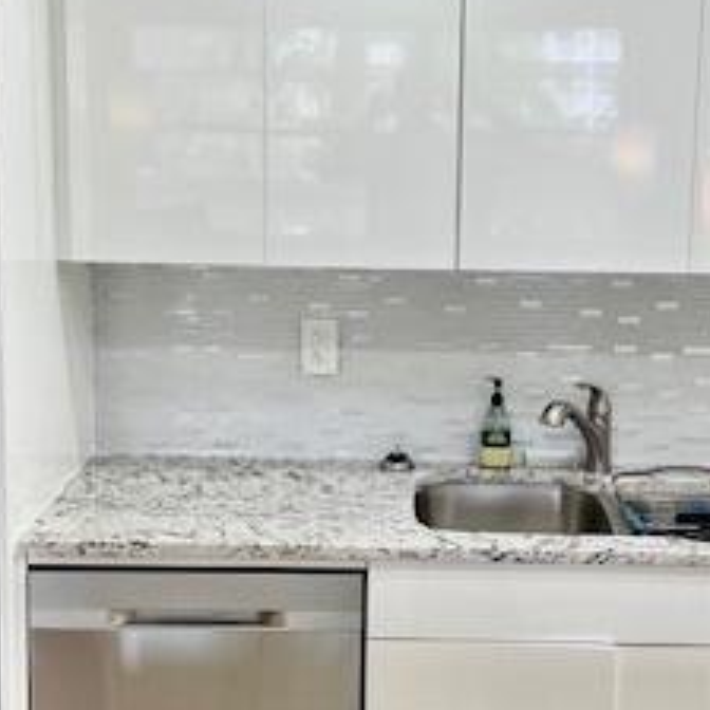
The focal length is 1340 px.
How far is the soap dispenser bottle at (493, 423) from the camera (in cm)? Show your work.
Opposite edges: (496, 376), (495, 469)
True size ≈ 21.3 cm
Apparent size = sqrt((496 - 495)^2 + (469 - 376)^2) = 93 px
Depth = focal length * true size / apparent size = 1340 * 21.3 / 93 = 306.9 cm
